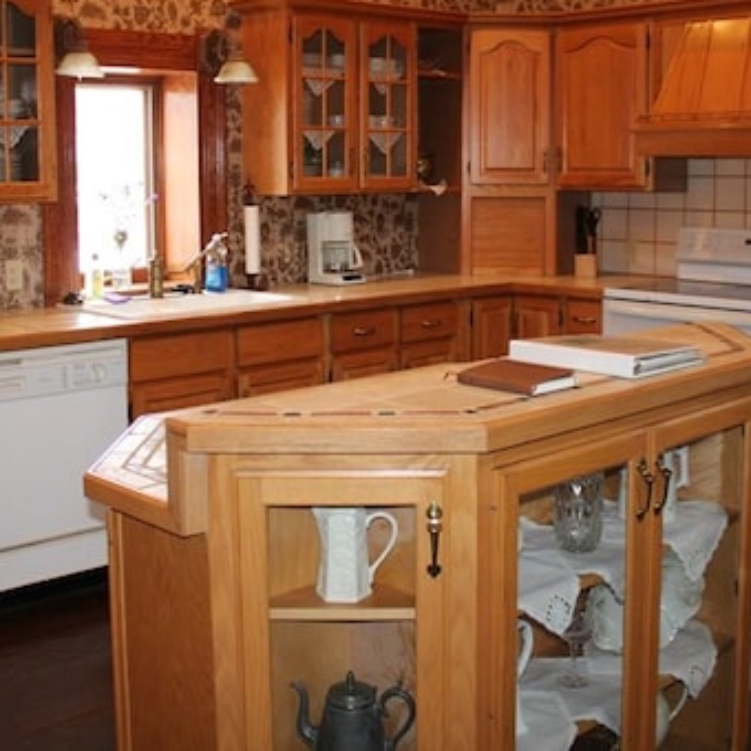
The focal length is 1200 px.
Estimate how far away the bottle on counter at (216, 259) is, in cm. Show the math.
Opposite edges: (217, 233), (216, 292)
Real size ≈ 25.8 cm
Size in the image = √((217 − 216)² + (292 − 233)²) = 59 px
Depth = focal length × real size / size in the image = 1200 × 25.8 / 59 = 524.7 cm
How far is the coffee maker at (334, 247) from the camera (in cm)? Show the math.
Opposite edges: (334, 210), (334, 284)
Real size ≈ 34.9 cm
Size in the image = 284 − 210 = 74 px
Depth = focal length × real size / size in the image = 1200 × 34.9 / 74 = 565.9 cm
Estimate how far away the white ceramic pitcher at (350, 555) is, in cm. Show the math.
Opposite edges: (355, 507), (355, 604)
Real size ≈ 17.3 cm
Size in the image = 604 − 507 = 97 px
Depth = focal length × real size / size in the image = 1200 × 17.3 / 97 = 214.0 cm
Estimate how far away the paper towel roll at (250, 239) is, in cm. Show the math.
Opposite edges: (251, 204), (253, 276)
Real size ≈ 31.7 cm
Size in the image = √((253 − 251)² + (276 − 204)²) = 72 px
Depth = focal length × real size / size in the image = 1200 × 31.7 / 72 = 528.3 cm
